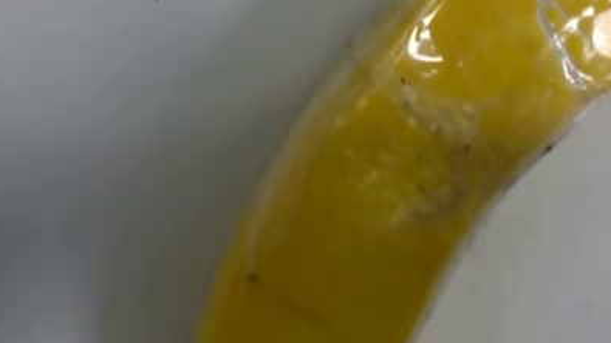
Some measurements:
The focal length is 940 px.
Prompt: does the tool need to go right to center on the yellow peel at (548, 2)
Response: Yep.

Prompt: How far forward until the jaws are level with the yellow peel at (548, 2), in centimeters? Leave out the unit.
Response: 2.5

